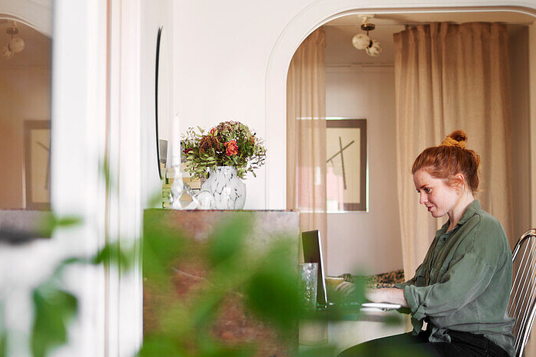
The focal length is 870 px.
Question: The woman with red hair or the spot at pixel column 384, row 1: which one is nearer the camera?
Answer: The woman with red hair

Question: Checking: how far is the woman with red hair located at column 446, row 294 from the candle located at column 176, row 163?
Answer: 0.93 metres

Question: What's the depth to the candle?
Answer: 2.77 metres

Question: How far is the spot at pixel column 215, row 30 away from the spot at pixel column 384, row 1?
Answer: 0.77 metres

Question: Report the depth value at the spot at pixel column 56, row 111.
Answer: 1.55 metres

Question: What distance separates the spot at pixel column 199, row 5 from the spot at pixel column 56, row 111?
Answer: 2.58 metres

